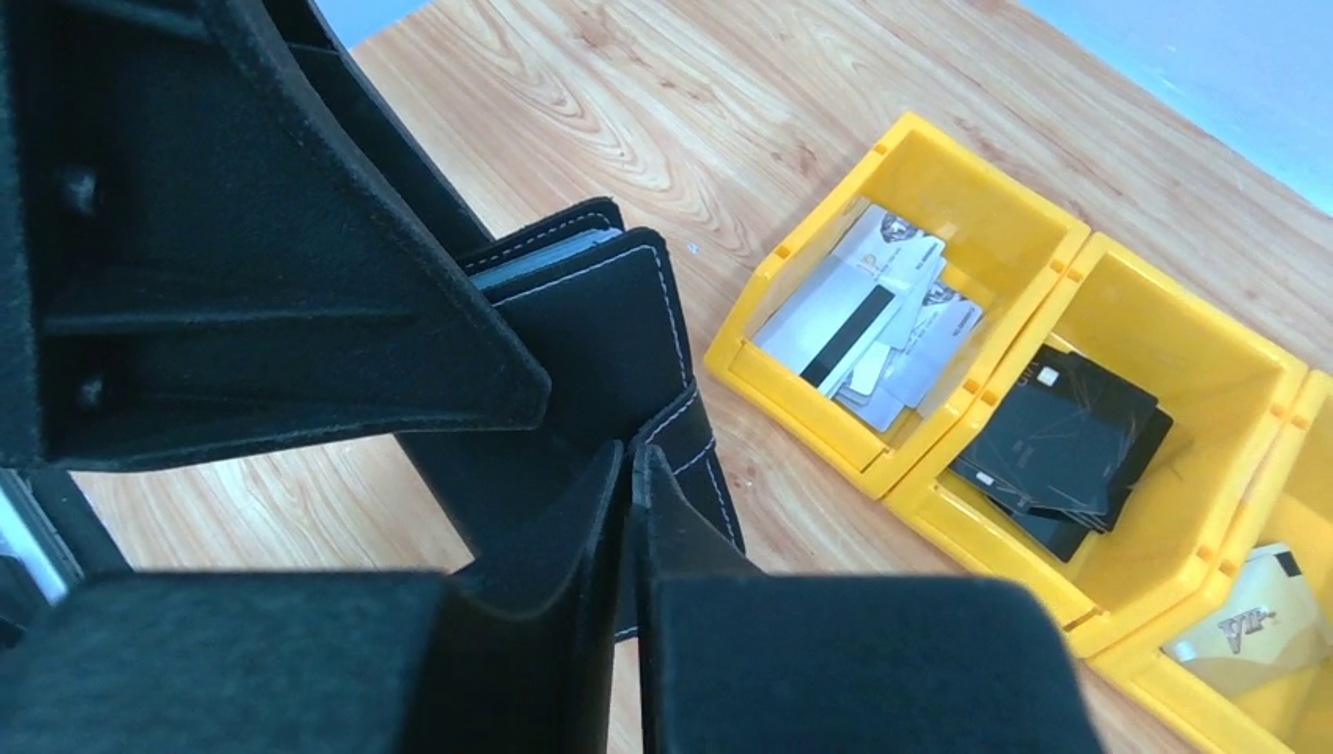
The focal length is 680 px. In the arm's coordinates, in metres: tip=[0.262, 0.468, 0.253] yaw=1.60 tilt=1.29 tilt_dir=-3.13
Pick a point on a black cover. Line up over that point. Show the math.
Black cover: at (590, 310)
Where the gripper would land: (633, 586)
Offset right in the picture: about -0.008 m
Offset up in the picture: about 0.024 m
Picture right, in the arm's axes = (cos(yaw), sin(yaw)) = (cos(1.60), sin(1.60)) = (-0.029, 1.000)
Picture up, in the arm's axes = (-sin(yaw), cos(yaw)) = (-1.000, -0.029)
Move = offset right * picture right + offset up * picture up = -0.008 * (-0.029, 1.000) + 0.024 * (-1.000, -0.029) = (-0.024, -0.009) m
Target = tip + move = (0.262, 0.468) + (-0.024, -0.009) = (0.238, 0.459) m
Distance to move = sqrt((-0.024)^2 + (-0.009)^2) = 0.026 m
Lined up before the move (within 0.02 m)? 0.026 >= 0.02, so no
